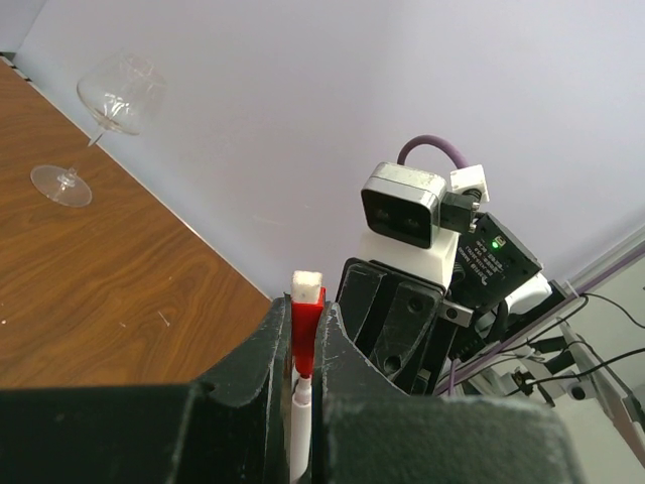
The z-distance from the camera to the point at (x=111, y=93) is 487 mm.
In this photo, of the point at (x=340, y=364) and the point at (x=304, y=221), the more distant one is the point at (x=304, y=221).
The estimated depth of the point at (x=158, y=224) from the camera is 669 mm.
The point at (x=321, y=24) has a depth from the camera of 642 mm.
